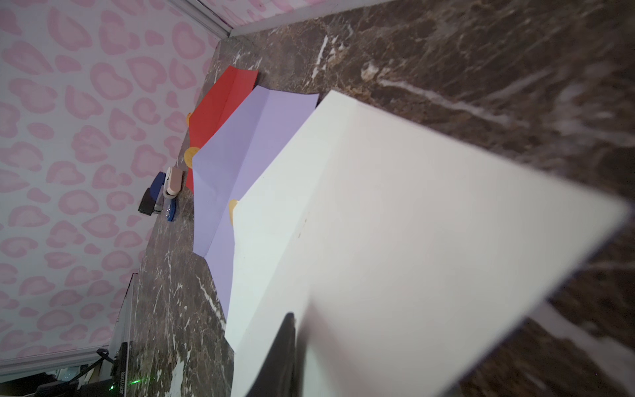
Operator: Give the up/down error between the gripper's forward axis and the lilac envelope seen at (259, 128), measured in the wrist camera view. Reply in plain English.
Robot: Just 4.0 cm up.
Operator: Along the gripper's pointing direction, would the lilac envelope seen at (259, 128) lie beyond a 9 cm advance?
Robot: Yes
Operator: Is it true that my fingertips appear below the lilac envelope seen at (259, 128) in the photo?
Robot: Yes.
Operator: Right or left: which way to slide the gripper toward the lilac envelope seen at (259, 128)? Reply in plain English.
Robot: That's left.
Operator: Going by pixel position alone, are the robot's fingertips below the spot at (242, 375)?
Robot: No.
